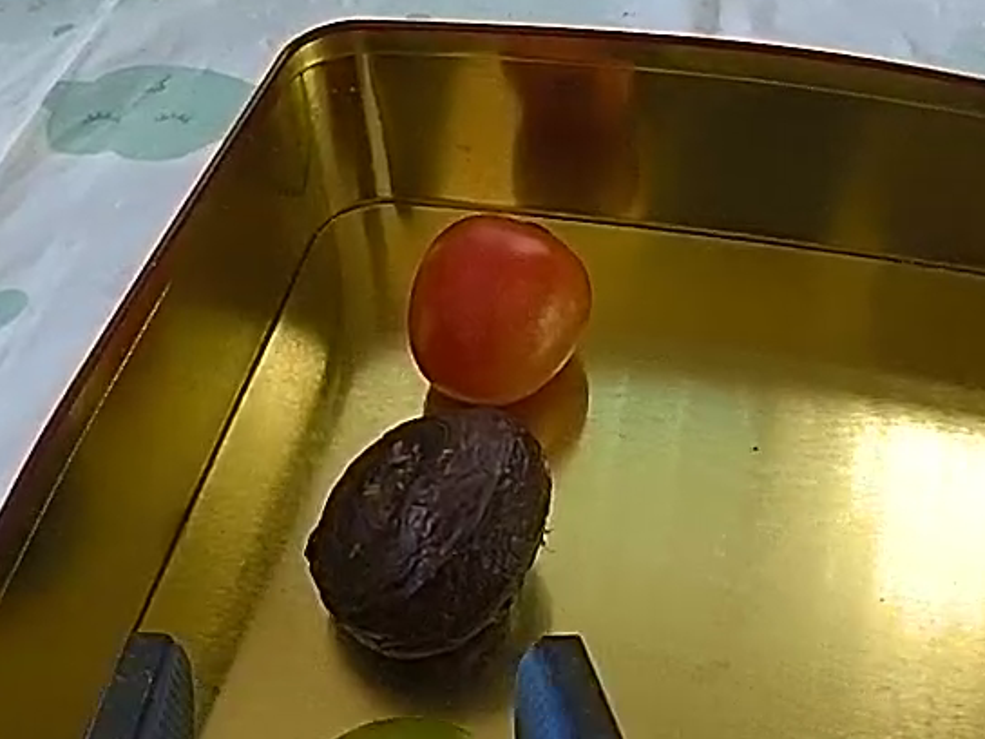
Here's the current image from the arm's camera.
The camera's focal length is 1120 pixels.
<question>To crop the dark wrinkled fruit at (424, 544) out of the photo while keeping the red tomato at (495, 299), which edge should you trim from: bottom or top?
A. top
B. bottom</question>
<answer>B</answer>
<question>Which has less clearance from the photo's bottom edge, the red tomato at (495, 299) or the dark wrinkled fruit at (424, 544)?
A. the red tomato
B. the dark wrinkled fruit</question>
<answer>B</answer>
